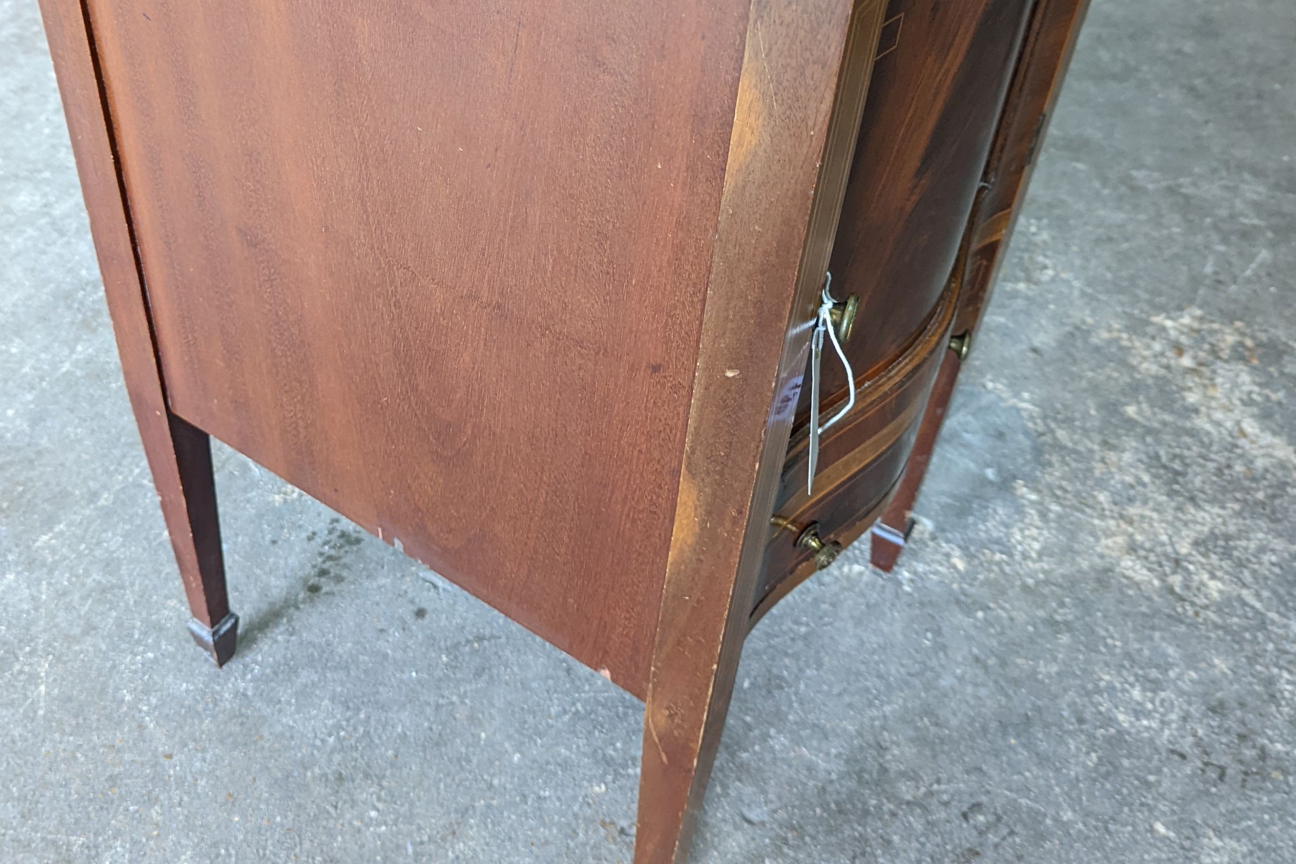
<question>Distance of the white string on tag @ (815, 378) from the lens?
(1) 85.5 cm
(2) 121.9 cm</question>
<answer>1</answer>
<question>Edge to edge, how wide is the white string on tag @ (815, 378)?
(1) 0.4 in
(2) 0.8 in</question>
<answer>2</answer>
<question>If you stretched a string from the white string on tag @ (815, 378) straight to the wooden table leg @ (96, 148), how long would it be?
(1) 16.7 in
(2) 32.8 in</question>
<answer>1</answer>
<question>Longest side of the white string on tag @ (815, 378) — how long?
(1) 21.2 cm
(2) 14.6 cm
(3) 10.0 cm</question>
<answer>3</answer>
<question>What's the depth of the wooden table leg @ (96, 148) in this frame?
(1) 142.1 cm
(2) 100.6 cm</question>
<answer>2</answer>
